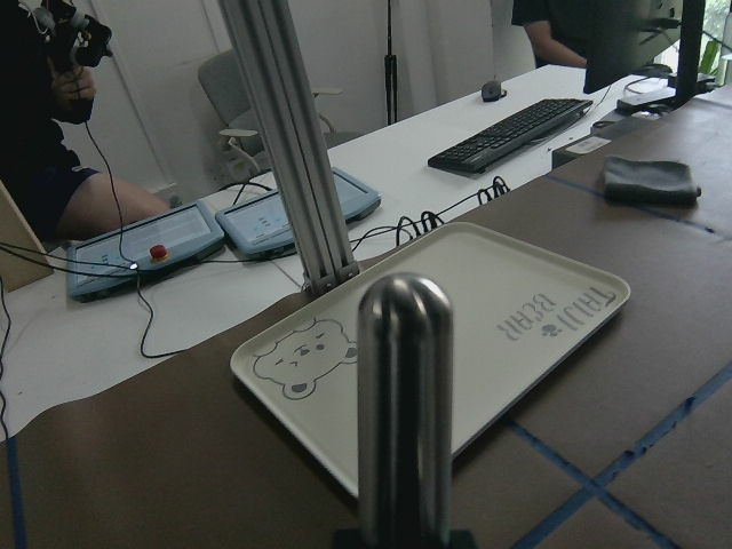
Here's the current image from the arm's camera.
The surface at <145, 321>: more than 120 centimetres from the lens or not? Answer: Nope.
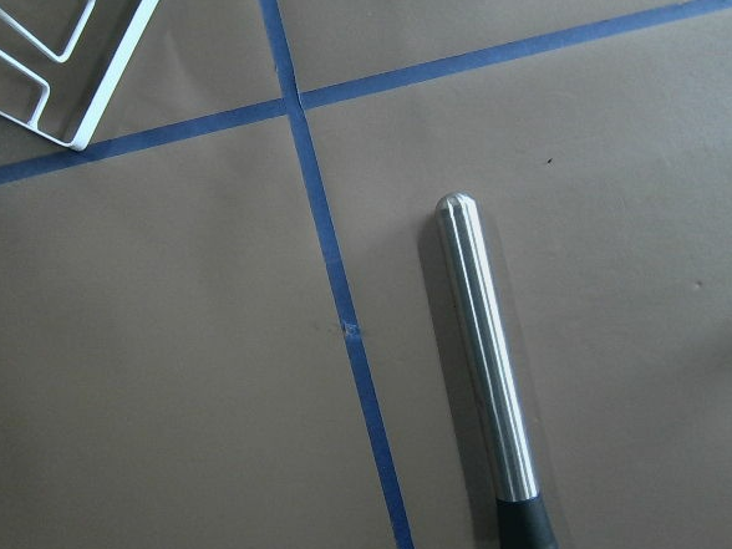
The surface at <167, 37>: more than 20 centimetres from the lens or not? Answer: Yep.
